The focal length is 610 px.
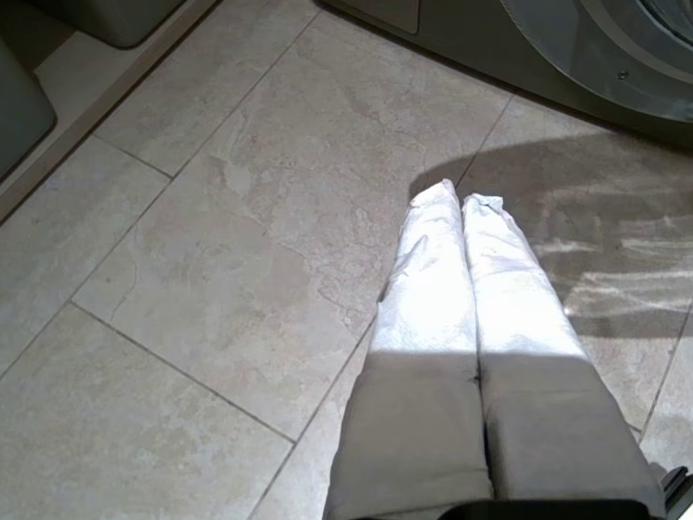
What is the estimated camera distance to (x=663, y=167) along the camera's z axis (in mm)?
794

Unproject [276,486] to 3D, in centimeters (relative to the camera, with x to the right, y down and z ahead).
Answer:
(-7.3, 24.6, 67.3)

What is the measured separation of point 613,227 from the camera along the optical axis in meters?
0.764

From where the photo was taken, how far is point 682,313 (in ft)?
2.332

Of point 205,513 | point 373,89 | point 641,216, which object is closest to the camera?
point 205,513

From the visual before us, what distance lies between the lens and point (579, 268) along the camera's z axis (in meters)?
0.746

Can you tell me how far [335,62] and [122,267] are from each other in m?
0.423

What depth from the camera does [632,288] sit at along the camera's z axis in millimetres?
730

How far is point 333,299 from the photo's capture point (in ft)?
2.484

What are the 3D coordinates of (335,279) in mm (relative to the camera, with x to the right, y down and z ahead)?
(-11, 25, 767)

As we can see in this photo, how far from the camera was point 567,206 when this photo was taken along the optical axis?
2.567 feet

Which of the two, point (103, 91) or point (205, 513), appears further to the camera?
point (103, 91)

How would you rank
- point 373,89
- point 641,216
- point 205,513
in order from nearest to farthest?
point 205,513, point 641,216, point 373,89

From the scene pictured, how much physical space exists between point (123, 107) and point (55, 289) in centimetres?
28.4

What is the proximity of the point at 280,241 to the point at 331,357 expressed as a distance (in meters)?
0.170

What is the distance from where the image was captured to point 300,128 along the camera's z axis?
2.835 feet

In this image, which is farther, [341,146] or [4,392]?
[341,146]

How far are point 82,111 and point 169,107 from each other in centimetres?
11.5

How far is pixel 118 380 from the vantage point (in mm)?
737

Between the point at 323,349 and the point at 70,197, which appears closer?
the point at 323,349

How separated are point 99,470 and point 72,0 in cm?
59.9

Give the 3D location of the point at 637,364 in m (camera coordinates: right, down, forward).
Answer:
(0.349, 0.125, 0.691)

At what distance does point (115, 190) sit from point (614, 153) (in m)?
0.690
